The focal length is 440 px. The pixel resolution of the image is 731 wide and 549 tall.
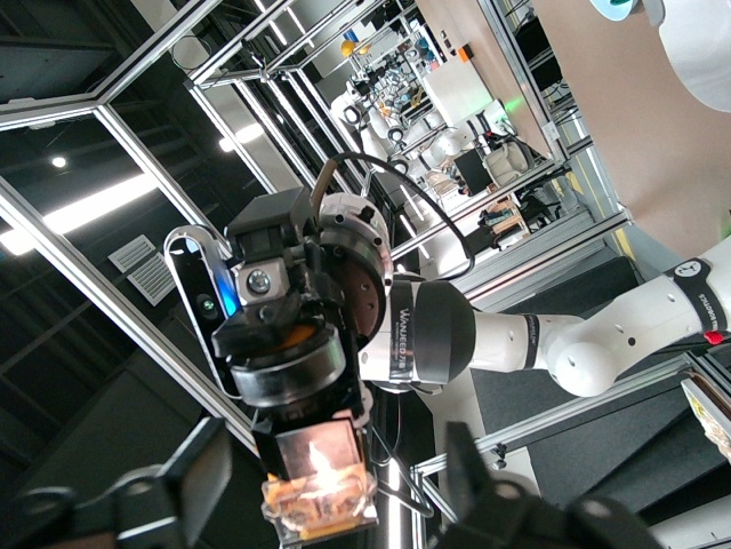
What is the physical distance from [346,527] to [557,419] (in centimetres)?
182.1

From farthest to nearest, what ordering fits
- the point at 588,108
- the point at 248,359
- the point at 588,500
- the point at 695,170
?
the point at 588,108
the point at 695,170
the point at 248,359
the point at 588,500

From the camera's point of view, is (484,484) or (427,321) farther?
(427,321)

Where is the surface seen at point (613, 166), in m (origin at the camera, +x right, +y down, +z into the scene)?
(0.694, -0.310, 1.240)

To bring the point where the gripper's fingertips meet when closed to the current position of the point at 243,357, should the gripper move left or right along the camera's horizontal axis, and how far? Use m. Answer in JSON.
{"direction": "left", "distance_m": 0.039}

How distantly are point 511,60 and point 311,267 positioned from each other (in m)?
1.999

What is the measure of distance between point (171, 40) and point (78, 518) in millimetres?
1392

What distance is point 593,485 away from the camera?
374.9 cm

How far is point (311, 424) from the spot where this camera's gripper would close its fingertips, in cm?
2.3

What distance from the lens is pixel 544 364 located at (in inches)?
32.53

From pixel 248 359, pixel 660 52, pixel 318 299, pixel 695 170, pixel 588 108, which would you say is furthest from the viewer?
pixel 588 108

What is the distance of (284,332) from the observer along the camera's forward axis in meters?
0.179

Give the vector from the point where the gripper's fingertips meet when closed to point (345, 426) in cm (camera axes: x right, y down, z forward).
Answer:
(0.1, 0.3, 2.2)

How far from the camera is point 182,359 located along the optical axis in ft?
3.538

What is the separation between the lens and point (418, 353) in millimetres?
436

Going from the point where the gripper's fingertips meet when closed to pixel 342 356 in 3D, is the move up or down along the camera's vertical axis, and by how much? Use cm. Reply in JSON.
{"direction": "up", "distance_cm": 2.5}

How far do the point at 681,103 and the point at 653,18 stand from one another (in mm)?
450

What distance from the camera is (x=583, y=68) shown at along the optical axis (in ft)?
3.469

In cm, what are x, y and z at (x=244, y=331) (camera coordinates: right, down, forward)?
(-4.9, 2.2, 17.6)

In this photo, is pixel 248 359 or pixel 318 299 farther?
pixel 318 299

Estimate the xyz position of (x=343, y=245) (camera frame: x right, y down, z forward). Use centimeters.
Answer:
(-1.5, -1.9, 27.0)

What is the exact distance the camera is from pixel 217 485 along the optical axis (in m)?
0.146

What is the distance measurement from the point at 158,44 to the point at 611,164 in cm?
131.1

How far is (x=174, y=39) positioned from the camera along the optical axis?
3.964 ft

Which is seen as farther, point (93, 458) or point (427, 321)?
point (93, 458)

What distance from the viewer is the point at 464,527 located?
9.0 centimetres

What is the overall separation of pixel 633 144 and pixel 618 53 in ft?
0.825
